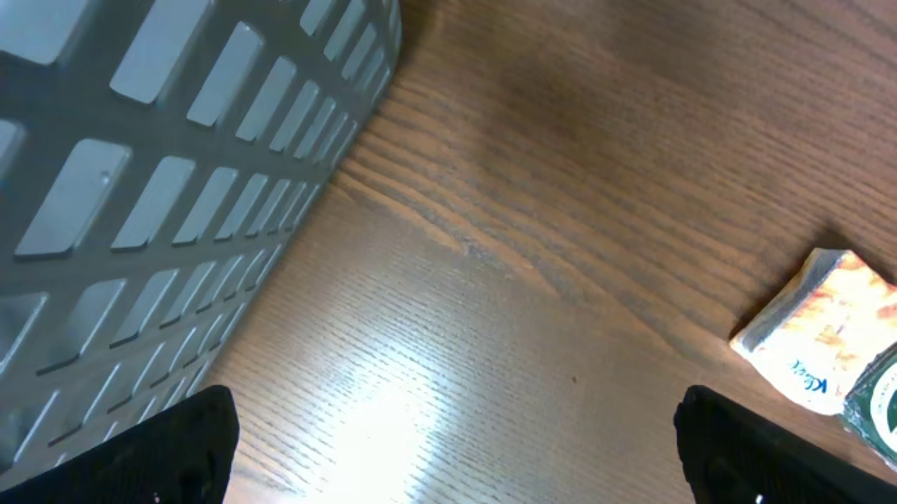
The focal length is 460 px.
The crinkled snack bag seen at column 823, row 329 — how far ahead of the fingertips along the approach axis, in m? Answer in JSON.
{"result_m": 0.121}
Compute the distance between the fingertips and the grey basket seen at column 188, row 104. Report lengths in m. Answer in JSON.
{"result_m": 0.098}
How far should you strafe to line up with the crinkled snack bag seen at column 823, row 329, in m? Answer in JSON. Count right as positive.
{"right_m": 0.193}
